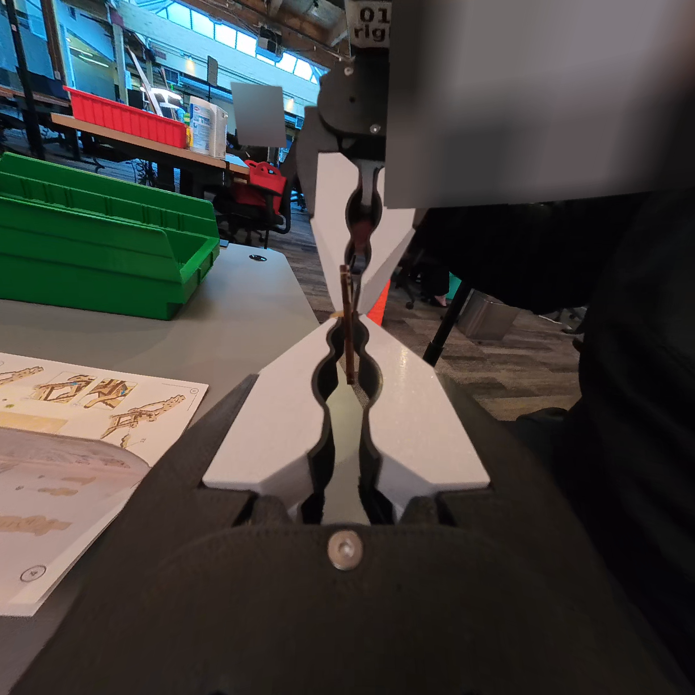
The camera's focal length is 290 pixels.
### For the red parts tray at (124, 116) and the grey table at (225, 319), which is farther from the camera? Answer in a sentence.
Of the red parts tray at (124, 116) and the grey table at (225, 319), the more remote from the camera is the red parts tray.

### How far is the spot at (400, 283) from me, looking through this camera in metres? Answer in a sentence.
Along the camera's viewing axis, the spot at (400, 283) is 3.05 m out.

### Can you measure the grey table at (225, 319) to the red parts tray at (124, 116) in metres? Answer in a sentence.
The segment joining the grey table at (225, 319) and the red parts tray at (124, 116) has a length of 1.54 m.

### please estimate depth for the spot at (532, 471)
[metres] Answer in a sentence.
The spot at (532, 471) is at a depth of 0.07 m.

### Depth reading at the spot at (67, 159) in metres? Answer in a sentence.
The distance from the camera to the spot at (67, 159) is 4.27 m.

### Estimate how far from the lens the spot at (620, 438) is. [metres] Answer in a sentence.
Looking through the camera, the spot at (620, 438) is about 0.21 m away.

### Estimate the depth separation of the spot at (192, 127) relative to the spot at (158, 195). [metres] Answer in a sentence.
From the camera, the spot at (192, 127) is more distant than the spot at (158, 195) by 0.93 m.

